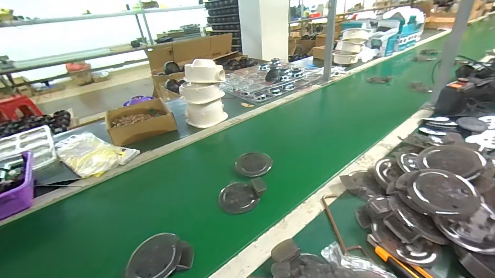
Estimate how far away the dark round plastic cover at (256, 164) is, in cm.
56.3
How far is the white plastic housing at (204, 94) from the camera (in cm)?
77.0
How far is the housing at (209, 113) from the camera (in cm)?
81.0
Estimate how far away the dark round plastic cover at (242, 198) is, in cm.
48.1
